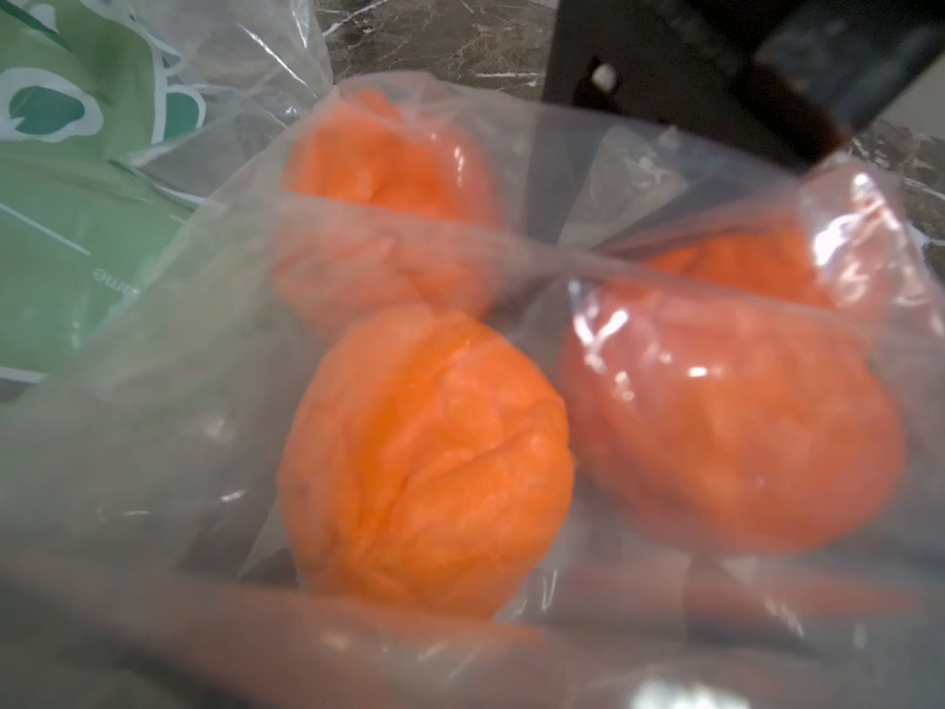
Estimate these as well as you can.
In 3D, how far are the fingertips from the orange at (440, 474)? I'd put it at 33 mm.
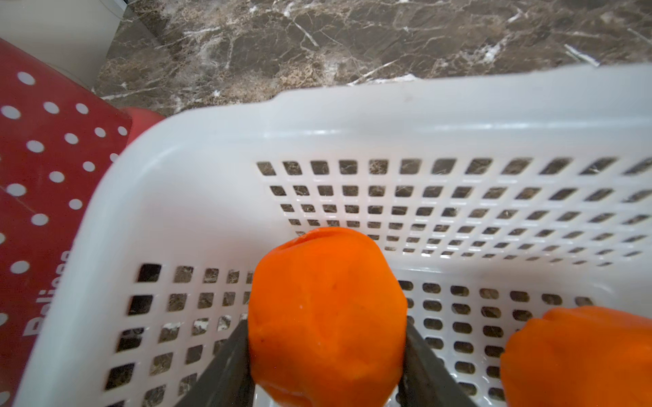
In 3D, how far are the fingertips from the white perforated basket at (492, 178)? I'd put it at 82 mm.
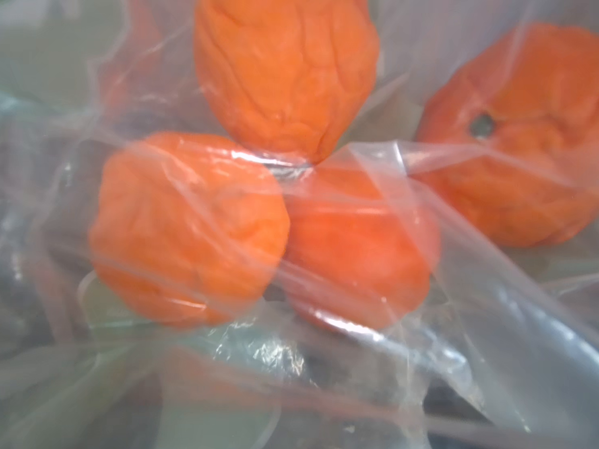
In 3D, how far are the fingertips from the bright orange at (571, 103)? I'd put it at 128 mm.
